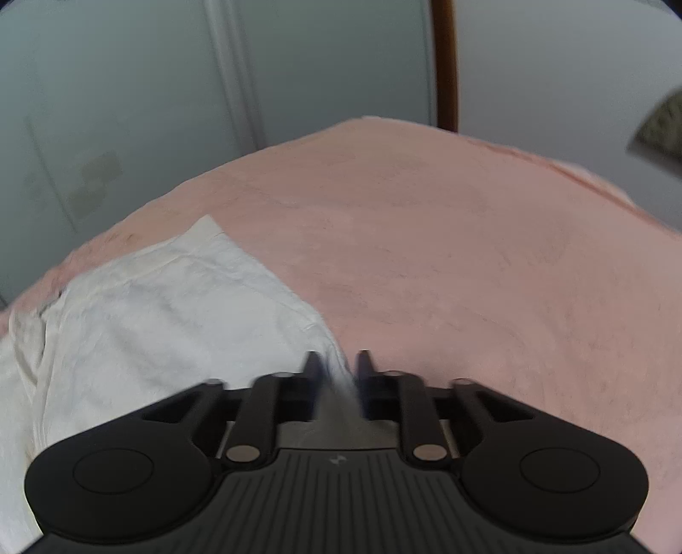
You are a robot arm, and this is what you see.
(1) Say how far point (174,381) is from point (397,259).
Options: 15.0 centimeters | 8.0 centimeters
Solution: 15.0 centimeters
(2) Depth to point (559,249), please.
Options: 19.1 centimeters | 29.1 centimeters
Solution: 19.1 centimeters
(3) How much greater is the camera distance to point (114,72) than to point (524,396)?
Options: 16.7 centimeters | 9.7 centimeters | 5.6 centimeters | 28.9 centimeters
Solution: 28.9 centimeters
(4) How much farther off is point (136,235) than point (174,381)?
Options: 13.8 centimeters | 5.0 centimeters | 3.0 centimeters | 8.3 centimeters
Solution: 13.8 centimeters
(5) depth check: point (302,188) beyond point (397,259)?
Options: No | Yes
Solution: Yes
